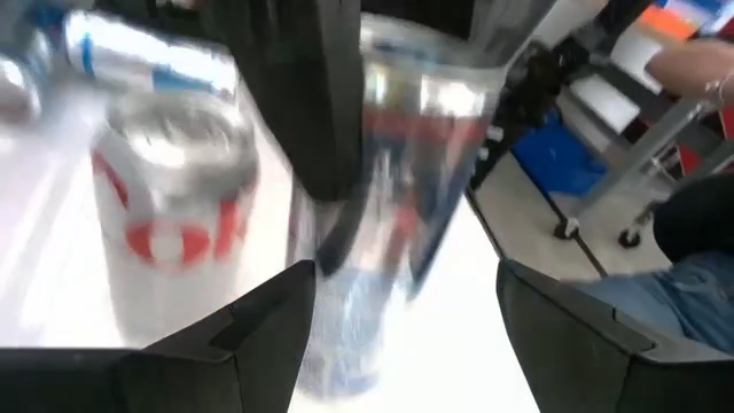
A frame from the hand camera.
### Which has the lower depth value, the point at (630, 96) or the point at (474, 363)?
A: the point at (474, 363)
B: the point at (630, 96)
A: the point at (474, 363)

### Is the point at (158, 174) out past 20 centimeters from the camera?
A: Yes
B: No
B: No

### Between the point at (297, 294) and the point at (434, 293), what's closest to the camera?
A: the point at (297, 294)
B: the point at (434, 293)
A: the point at (297, 294)

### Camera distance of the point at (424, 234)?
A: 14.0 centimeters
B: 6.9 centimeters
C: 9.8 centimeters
C: 9.8 centimeters

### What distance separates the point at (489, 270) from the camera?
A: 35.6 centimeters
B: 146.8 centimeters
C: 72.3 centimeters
A: 35.6 centimeters

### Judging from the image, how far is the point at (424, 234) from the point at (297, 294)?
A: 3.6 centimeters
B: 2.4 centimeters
A: 3.6 centimeters

